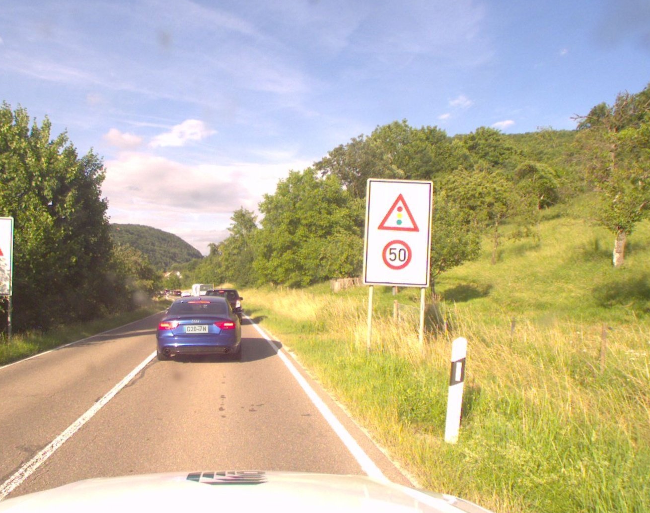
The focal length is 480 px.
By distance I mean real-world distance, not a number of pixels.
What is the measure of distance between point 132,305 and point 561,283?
26128 millimetres

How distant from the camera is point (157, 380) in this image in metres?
7.56

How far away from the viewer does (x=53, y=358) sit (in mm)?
9672

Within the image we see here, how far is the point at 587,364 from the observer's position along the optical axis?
789 centimetres

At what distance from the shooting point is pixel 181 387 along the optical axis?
7.17 metres

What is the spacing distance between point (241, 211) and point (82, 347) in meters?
68.0

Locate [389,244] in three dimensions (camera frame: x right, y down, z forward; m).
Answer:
(1.11, -0.22, 9.80)

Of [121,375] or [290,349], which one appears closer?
[121,375]

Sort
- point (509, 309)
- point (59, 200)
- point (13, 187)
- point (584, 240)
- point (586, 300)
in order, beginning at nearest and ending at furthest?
point (13, 187) → point (59, 200) → point (586, 300) → point (509, 309) → point (584, 240)

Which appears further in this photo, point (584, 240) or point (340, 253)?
point (340, 253)

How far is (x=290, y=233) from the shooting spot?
158 ft

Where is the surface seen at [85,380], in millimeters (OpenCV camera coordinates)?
(-4027, 2040, 7321)

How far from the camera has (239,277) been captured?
71.6m

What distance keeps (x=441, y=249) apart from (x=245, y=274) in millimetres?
53106

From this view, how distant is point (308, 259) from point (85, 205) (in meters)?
28.7

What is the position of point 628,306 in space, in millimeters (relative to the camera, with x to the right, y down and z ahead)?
(8813, 1561, 16882)

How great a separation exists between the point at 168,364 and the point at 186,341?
746 millimetres

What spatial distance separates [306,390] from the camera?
716 cm

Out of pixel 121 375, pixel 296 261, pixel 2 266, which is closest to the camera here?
pixel 121 375

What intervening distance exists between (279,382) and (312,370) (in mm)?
1270

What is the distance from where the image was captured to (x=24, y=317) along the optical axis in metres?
14.1

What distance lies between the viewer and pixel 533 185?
4697 cm

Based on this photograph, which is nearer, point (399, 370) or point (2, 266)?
point (399, 370)
